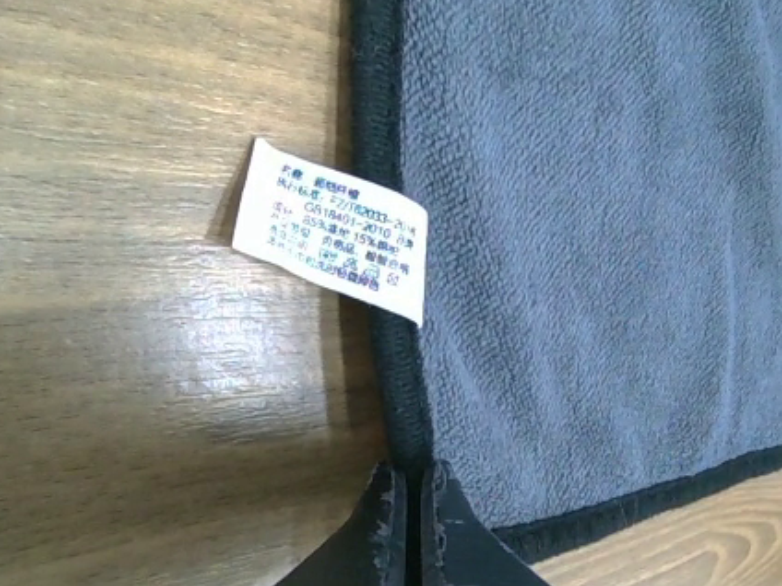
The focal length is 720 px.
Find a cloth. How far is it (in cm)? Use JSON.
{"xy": [664, 152], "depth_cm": 18.5}
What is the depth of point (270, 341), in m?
0.132
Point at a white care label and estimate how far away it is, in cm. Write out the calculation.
Pixel: (329, 225)
Opposite edges: (242, 193), (422, 264)
Apparent size = √((422 − 242)² + (264 − 193)²) = 193 px
Actual size ≈ 3.6 cm
Depth = focal length × actual size / apparent size = 720 × 3.6 / 193 = 13.4 cm
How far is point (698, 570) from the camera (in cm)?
24.6
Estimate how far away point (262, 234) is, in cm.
12.6
